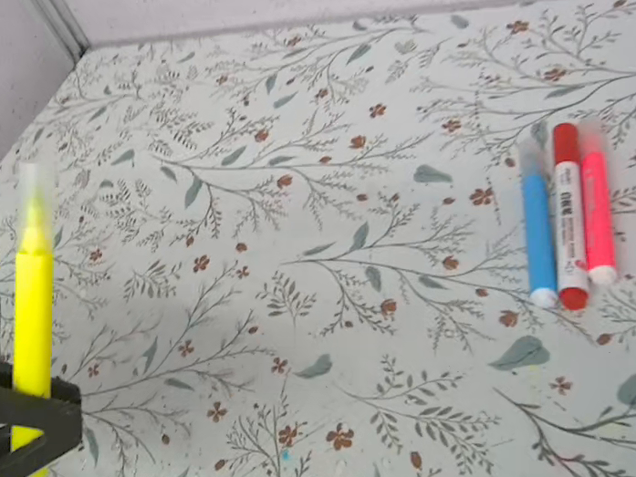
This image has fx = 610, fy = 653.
**Compute the norm of the vector from the spot at pixel 427,451 to the solid red cap at 564,146. Give it in m. Answer in a sentence.**
The distance of the spot at pixel 427,451 from the solid red cap at 564,146 is about 0.230 metres.

**depth of the solid red cap at 564,146
Give it in m. Answer in a sentence.**
Along the camera's viewing axis, the solid red cap at 564,146 is 0.476 metres out.

**how far between the spot at pixel 429,409 and the spot at pixel 62,8
Give it in m. Answer in a sentence.**
Taking depth into account, the spot at pixel 429,409 and the spot at pixel 62,8 are 0.789 metres apart.

**What is the Euclidean distance between the spot at pixel 366,357 and the spot at pixel 69,312, in m? Answer in a sentence.**
The spot at pixel 366,357 and the spot at pixel 69,312 sit about 0.287 metres from each other.

**is the spot at pixel 427,451 more distant from the lens than the spot at pixel 62,8
Answer yes or no.**
no

